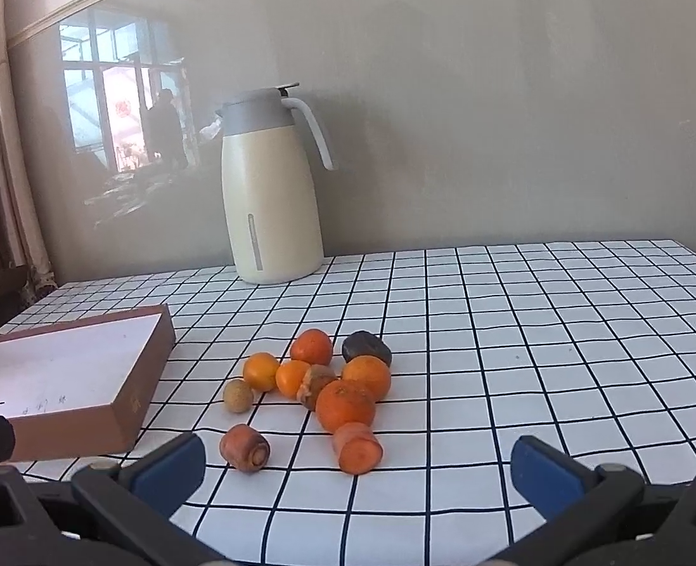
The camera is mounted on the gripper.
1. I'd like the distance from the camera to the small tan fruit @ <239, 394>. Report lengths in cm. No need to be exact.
37 cm
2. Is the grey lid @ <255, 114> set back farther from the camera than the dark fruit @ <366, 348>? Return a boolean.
true
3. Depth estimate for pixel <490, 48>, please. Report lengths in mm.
634 mm
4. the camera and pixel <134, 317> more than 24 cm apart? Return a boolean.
true
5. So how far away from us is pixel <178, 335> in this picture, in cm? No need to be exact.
54 cm
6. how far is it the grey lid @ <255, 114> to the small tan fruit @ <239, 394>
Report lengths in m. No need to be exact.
0.39 m
